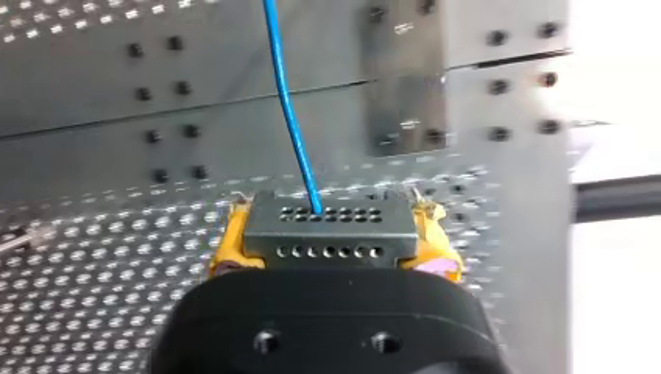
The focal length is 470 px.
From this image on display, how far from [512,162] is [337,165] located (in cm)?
12.5

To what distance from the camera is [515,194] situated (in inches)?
13.28

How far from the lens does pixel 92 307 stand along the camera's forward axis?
1.364 ft

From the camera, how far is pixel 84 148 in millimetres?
386

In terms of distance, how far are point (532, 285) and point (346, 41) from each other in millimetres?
225

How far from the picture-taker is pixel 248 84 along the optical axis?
351 mm

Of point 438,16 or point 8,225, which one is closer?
point 438,16

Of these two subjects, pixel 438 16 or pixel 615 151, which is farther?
pixel 615 151

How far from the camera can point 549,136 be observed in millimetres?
325

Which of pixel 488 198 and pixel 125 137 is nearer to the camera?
pixel 488 198

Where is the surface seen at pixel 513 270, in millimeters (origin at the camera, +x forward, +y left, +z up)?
(350, -135, -52)

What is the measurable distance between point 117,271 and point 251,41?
0.741 feet

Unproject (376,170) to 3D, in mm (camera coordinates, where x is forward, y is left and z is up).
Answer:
(350, -33, 22)

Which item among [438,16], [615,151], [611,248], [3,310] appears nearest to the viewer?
[438,16]

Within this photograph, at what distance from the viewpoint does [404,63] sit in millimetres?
326

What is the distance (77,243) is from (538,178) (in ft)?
1.232

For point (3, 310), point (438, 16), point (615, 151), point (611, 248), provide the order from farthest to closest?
1. point (3, 310)
2. point (611, 248)
3. point (615, 151)
4. point (438, 16)

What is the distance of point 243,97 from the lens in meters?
0.354

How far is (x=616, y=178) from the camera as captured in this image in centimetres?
35.3

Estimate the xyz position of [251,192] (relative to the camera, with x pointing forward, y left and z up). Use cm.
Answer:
(37.1, 6.4, 0.6)

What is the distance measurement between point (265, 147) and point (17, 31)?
22.1 centimetres

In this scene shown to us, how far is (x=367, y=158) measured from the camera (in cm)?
34.9

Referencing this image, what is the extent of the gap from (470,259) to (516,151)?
3.38 inches
